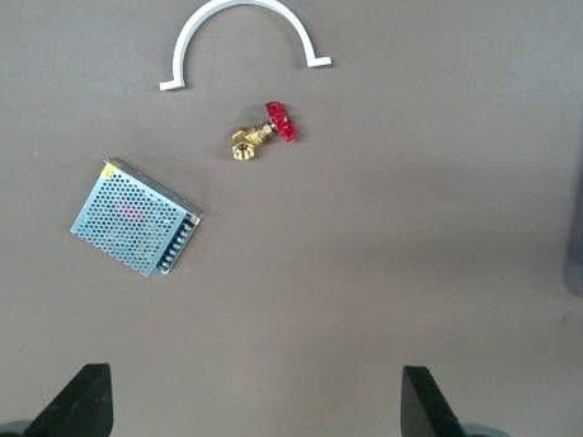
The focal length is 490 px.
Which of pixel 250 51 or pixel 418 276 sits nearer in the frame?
pixel 250 51

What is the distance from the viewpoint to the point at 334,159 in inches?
23.65

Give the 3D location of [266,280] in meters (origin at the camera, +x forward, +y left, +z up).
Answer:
(0.637, 0.033, -0.079)

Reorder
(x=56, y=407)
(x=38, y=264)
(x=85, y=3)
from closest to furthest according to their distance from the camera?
(x=56, y=407) < (x=85, y=3) < (x=38, y=264)

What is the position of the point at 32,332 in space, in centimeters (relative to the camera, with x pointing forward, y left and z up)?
(66.0, 34.9, -15.3)

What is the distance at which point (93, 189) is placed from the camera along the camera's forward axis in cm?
57.7

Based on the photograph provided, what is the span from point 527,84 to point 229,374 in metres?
0.53

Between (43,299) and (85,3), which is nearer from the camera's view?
(85,3)

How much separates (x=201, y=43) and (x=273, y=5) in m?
0.10

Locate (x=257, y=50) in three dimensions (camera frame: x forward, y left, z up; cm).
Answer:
(57.4, 4.0, 19.8)

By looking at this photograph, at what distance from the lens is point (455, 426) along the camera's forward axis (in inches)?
4.60

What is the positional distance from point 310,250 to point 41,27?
42.1 centimetres

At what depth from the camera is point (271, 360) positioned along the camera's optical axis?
26.06 inches

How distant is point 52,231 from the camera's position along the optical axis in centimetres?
62.8

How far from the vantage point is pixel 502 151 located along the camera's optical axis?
1.953 feet

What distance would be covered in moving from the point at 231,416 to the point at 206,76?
0.45m

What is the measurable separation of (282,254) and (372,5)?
12.47 inches

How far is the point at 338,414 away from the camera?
2.224 ft

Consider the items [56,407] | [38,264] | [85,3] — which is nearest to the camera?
[56,407]

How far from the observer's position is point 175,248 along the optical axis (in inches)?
23.81

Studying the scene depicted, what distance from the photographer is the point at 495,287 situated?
63.4 cm

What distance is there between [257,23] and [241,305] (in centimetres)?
35.0

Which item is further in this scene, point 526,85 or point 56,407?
point 526,85
